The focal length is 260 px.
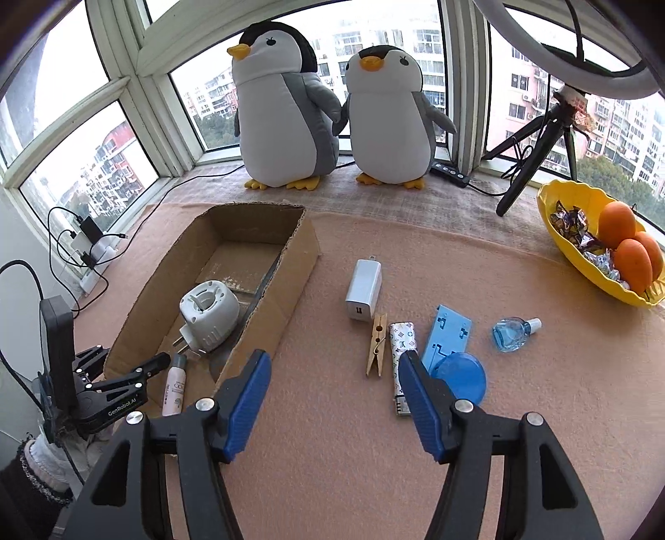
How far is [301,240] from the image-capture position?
24.3 cm

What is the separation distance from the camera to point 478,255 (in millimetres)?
259

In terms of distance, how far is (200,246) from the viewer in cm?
31.4

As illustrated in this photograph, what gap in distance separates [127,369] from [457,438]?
1.060ft

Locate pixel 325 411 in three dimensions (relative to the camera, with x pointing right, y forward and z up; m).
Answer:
(-0.007, 0.198, -0.103)

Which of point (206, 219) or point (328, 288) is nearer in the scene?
point (328, 288)

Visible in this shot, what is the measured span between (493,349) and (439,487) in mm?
130

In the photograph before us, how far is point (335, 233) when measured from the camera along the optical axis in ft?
1.047

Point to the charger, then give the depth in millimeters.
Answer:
(364, 289), 223 millimeters

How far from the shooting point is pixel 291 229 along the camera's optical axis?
288 mm

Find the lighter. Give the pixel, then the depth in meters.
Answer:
(402,339), 0.213 meters

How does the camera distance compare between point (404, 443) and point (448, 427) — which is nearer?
point (448, 427)

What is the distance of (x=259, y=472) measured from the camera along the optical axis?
0.565 ft

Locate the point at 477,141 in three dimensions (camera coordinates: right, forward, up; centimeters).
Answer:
(22.6, 30.9, 23.1)

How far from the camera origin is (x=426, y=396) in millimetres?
81

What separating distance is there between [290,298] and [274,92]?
299 millimetres

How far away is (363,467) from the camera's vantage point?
0.165 m

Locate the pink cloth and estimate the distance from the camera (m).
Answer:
[333, 478], 0.163 m

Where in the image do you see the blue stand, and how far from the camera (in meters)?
(451,349), 0.199 meters

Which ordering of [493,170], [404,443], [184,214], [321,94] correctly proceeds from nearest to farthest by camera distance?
[404,443] < [321,94] < [493,170] < [184,214]

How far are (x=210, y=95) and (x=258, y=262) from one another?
0.514 m

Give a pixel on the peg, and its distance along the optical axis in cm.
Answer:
(376, 345), 21.3 cm
